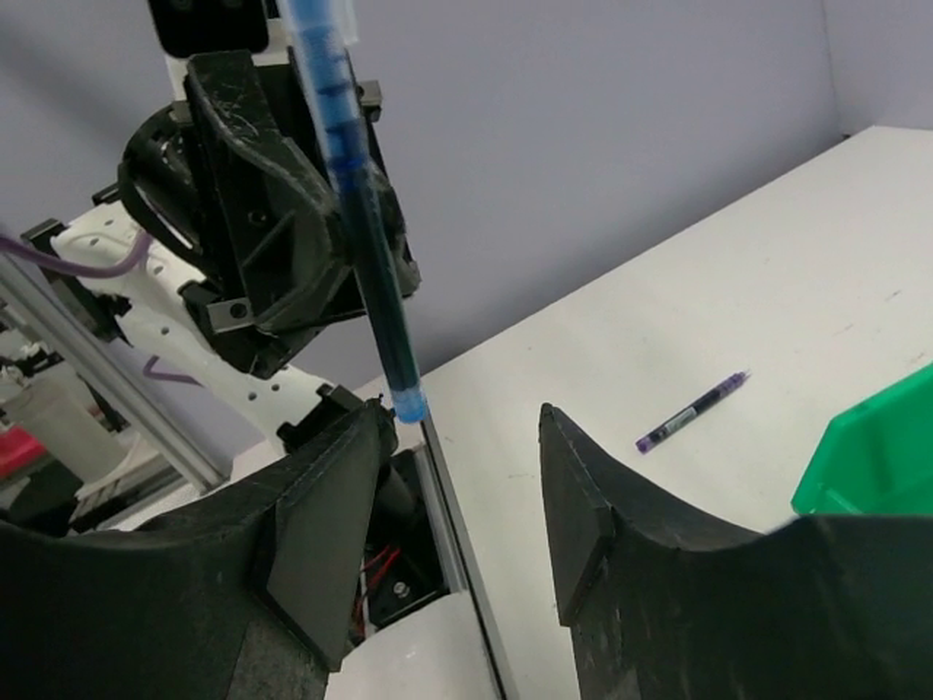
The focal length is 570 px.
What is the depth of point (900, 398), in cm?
32.5
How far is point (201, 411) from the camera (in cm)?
74.7
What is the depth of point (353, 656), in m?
0.441
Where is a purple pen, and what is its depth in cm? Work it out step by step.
Location: (736, 379)
Edge pixels: (639, 448), (746, 373)
Apparent size = √((746 − 639)² + (448 − 373)²) = 131 px
Physical size ≈ 11.7 cm
Distance from the camera = focal length × physical size / apparent size = 570 × 11.7 / 131 = 50.9 cm
